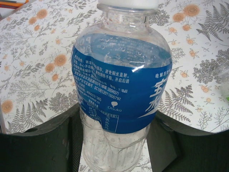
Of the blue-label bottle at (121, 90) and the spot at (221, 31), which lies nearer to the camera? the blue-label bottle at (121, 90)
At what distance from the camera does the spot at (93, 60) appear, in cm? roughly 7.6 centimeters
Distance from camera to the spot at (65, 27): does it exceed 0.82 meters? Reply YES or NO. NO
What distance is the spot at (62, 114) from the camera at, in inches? roughly 4.2 inches
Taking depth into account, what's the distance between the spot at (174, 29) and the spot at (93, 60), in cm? roughly 39.0 centimeters
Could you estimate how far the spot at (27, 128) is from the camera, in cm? roughly 39.8 centimeters
